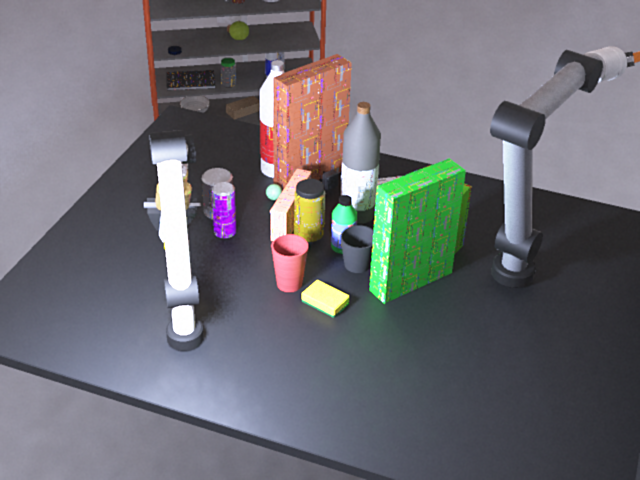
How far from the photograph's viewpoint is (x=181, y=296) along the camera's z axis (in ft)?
6.765

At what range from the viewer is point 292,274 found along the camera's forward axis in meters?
2.260

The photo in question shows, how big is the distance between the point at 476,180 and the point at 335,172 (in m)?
0.375

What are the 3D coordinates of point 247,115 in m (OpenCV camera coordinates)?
(-0.302, -0.519, 4.248)

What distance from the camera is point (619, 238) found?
2.483 metres

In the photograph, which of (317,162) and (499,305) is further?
(317,162)

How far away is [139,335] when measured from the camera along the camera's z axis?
7.149 ft

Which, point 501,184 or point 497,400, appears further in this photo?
point 501,184

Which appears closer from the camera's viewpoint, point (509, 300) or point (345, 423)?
point (345, 423)

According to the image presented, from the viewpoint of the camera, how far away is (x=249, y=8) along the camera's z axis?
12.812ft

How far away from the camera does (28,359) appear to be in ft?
6.941

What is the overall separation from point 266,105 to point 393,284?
588mm

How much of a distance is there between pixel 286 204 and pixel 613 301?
78.2cm

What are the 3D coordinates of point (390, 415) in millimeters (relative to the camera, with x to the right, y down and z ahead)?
(140, 348, 2019)

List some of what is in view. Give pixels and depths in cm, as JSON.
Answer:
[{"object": "can", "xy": [224, 209], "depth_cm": 238.8}, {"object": "bottle", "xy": [361, 163], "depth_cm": 239.4}]

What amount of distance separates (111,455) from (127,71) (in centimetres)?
218.0

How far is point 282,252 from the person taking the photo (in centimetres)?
230.0

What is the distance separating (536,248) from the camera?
229.6cm
